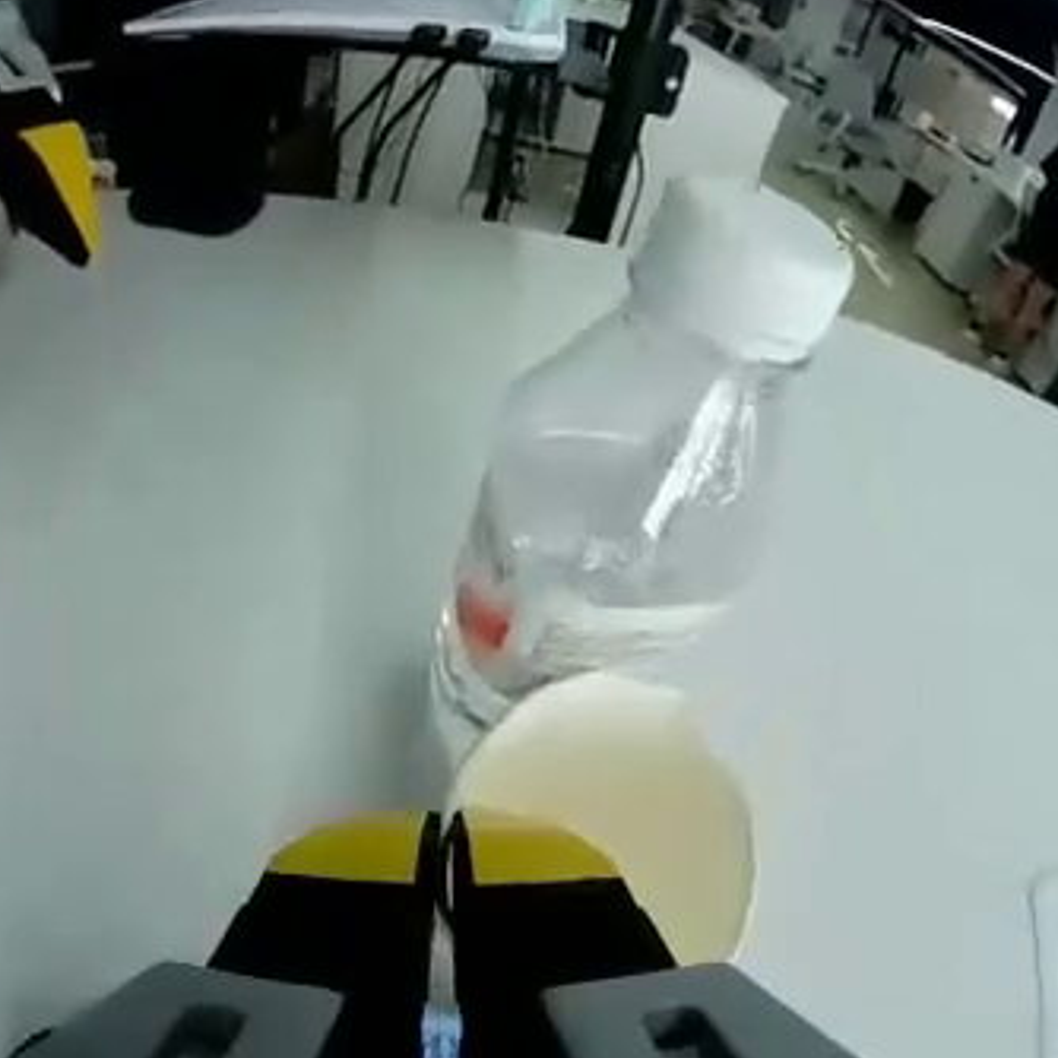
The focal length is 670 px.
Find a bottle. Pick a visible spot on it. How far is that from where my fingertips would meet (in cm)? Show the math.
Where the fingertips would meet: at (493, 789), depth ≈ 12.8 cm
Bottle: at (612, 546), depth ≈ 11.1 cm
Forward = object depth - fingertip depth = 11.1 - 12.8 = -1.7 cm
Right of the fingertips ≈ 1.8 cm
Down from the fingertips ≈ -5.0 cm
Total distance = √(forward² + right² + down²) = √((-1.7)² + 1.8² + (-5.0)²) = 5.6 cm
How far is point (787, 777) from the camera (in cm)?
21.4
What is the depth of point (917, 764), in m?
0.222
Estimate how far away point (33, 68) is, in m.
0.153
